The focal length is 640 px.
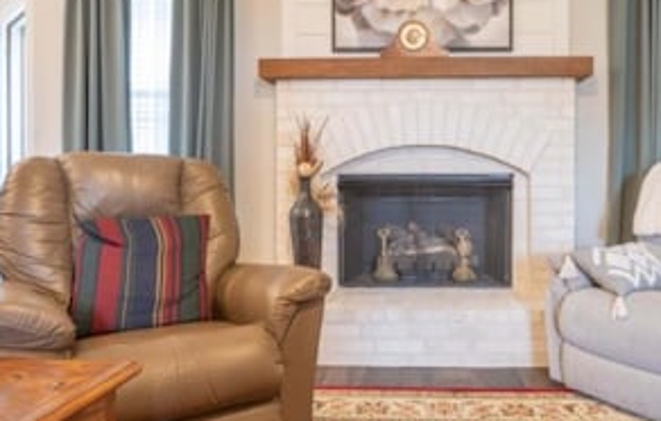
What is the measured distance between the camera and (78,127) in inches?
150

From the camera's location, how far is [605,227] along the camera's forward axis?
347cm

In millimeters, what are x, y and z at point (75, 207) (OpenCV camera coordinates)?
(-867, -15, 2387)

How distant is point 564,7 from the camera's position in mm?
3468

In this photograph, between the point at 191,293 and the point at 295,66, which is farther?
the point at 295,66

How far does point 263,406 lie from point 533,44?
2.53m

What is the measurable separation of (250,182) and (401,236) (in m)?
0.95

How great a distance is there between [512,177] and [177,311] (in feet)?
6.76

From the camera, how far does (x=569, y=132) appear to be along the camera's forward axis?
3417 millimetres

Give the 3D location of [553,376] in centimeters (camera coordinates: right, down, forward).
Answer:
(103, 76, 286)

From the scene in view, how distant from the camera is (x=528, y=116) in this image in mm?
3445

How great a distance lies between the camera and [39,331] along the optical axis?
187 centimetres

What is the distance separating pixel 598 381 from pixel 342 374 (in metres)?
1.22

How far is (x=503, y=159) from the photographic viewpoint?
3502 mm

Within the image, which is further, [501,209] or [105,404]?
[501,209]

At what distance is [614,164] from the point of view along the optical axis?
11.1 ft

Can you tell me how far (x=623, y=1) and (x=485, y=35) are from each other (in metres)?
0.78

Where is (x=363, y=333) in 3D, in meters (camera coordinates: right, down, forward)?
(0.19, 0.63, 3.33)

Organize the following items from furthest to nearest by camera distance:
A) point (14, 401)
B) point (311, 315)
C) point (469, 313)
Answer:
point (469, 313)
point (311, 315)
point (14, 401)

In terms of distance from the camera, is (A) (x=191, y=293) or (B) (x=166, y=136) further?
(B) (x=166, y=136)

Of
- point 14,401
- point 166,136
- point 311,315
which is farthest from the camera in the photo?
point 166,136

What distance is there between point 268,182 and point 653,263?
2.15m

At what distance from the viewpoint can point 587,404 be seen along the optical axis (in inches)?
104
